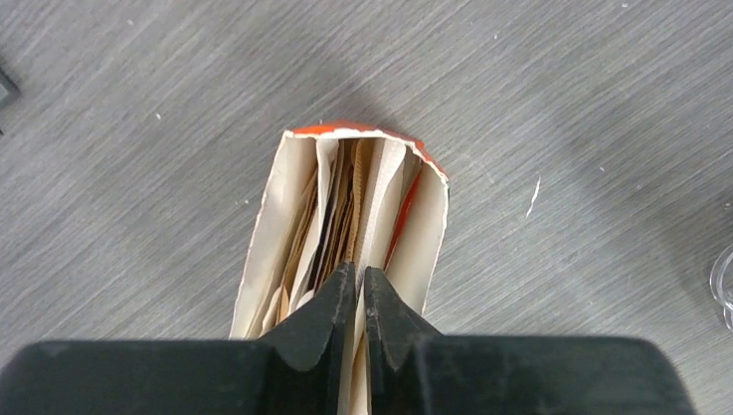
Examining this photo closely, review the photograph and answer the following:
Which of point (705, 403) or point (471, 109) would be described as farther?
point (705, 403)

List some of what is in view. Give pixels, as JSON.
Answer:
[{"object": "filter box", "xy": [266, 229]}]

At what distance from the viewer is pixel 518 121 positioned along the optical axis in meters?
0.250

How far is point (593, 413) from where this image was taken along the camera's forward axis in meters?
0.030

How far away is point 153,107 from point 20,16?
90mm

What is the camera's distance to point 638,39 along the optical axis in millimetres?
237

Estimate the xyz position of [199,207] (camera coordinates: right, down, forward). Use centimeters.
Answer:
(-10.6, 0.0, 27.2)

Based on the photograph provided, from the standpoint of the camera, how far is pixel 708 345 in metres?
0.275

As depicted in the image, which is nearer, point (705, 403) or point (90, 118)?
point (90, 118)

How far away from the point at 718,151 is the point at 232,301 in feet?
1.020

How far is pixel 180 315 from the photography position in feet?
0.951

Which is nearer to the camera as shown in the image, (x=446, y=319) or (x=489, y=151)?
(x=489, y=151)

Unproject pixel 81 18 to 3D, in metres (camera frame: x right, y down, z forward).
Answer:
(-0.165, -0.109, 0.249)

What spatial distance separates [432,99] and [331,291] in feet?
0.549

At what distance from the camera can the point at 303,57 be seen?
0.248 m

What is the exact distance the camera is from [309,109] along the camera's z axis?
0.254m

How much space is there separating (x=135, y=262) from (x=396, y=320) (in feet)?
0.816

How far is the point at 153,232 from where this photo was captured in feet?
0.909
